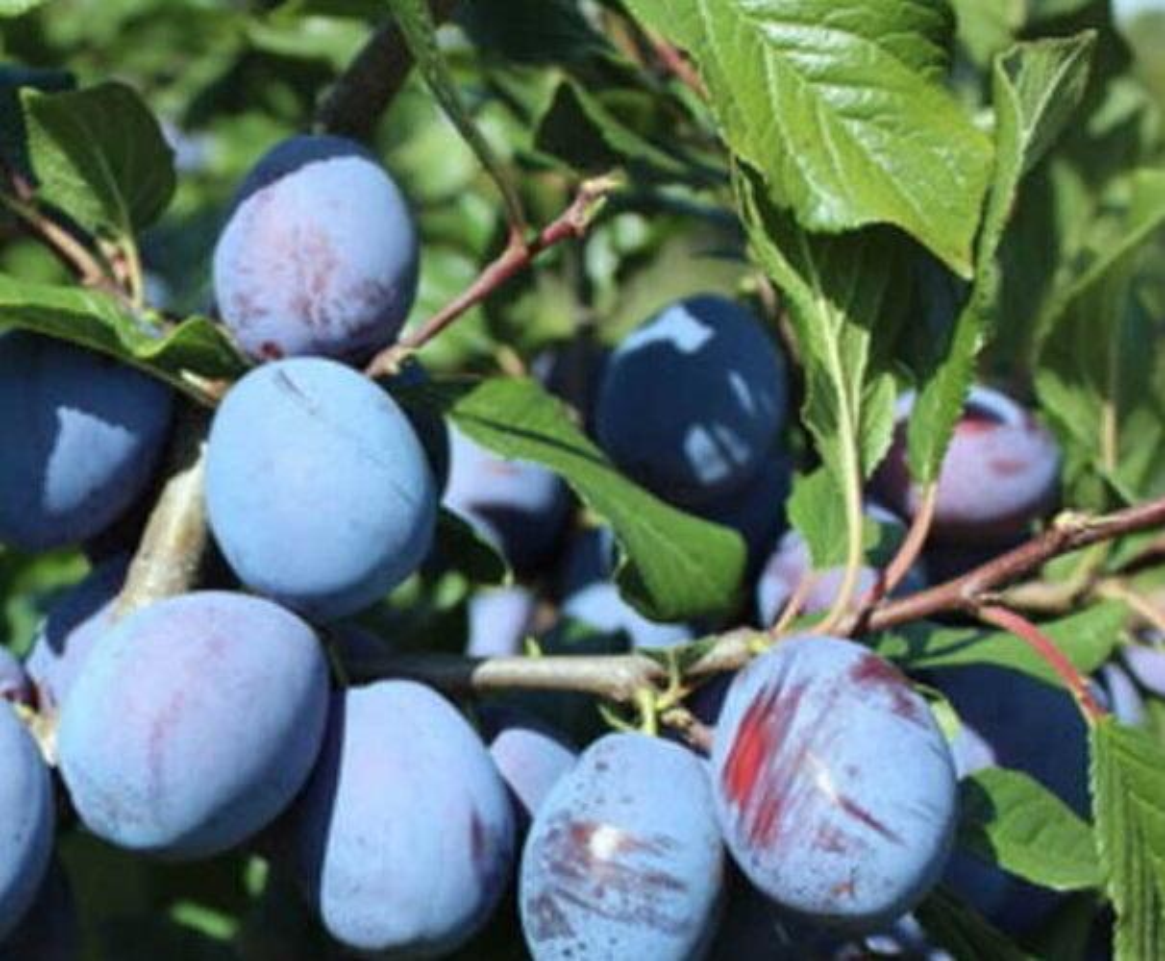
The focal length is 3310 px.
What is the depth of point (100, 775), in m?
0.48
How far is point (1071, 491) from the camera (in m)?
0.62
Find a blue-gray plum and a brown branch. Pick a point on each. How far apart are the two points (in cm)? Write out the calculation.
Blue-gray plum: pixel (835, 783), depth: about 46.3 cm
Brown branch: pixel (500, 271), depth: about 50.6 cm
Gap across the image: about 8.8 cm
Depth gap = 50.6 - 46.3 = 4.3 cm
Straight-line distance = sqrt(gap across the image^2 + depth gap^2) = sqrt(8.8^2 + 4.3^2) = 9.8 cm
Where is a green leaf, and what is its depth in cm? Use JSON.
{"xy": [1019, 148], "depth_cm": 48.5}
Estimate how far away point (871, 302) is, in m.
0.51
